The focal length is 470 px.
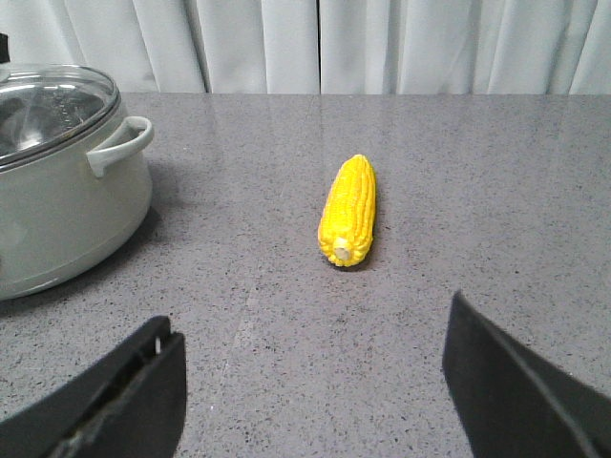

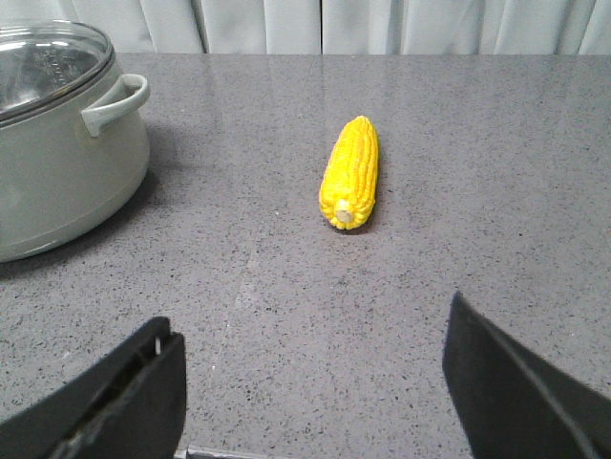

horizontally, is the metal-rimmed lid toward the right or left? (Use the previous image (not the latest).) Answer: left
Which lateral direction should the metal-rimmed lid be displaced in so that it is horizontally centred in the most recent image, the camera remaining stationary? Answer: right
